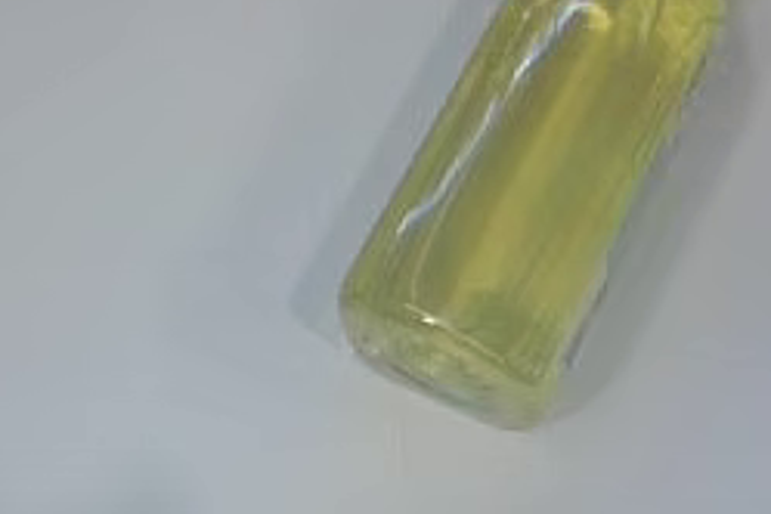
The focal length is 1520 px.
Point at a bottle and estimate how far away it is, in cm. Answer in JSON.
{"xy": [481, 267], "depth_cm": 38.8}
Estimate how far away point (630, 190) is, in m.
0.408
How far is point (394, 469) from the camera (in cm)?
42.8
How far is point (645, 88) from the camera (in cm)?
41.4
